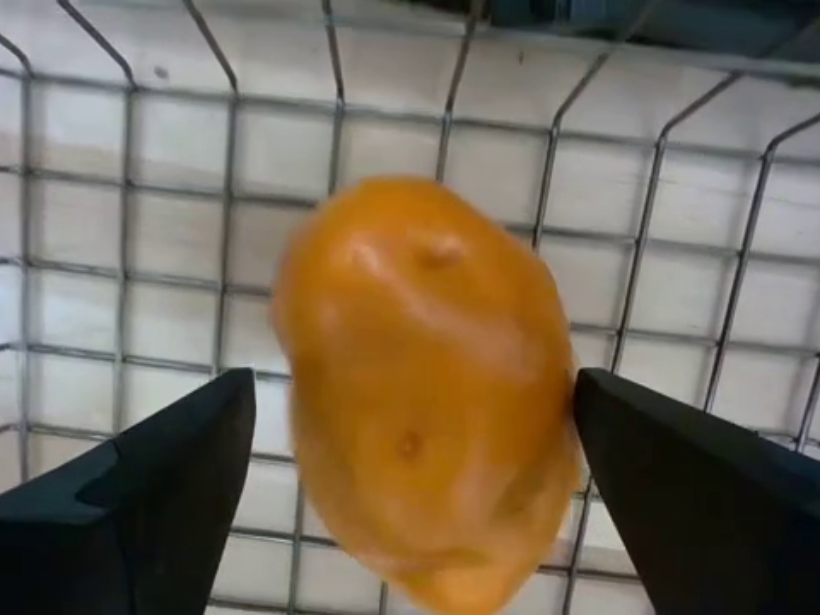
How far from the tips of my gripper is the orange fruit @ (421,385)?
0.7 cm

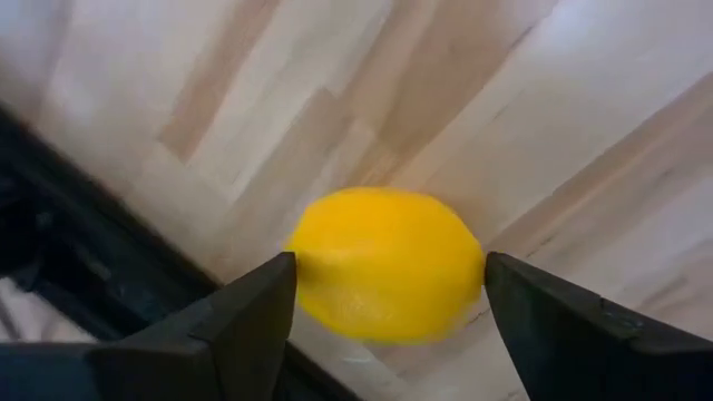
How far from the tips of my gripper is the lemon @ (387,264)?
0.6 cm

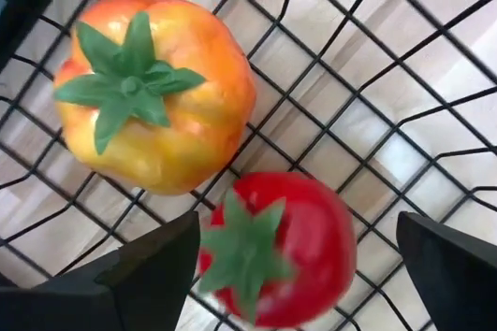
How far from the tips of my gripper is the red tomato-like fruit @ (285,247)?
1.2 cm

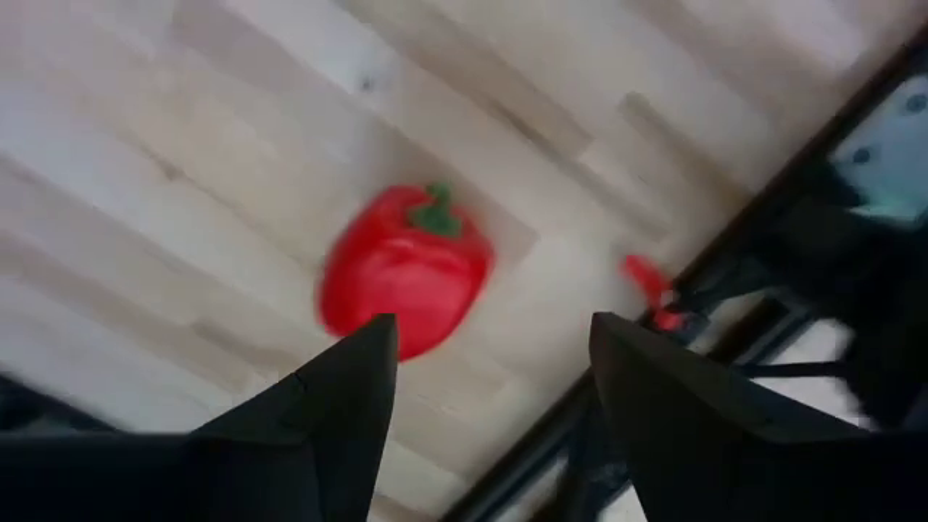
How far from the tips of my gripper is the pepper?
10.5 cm

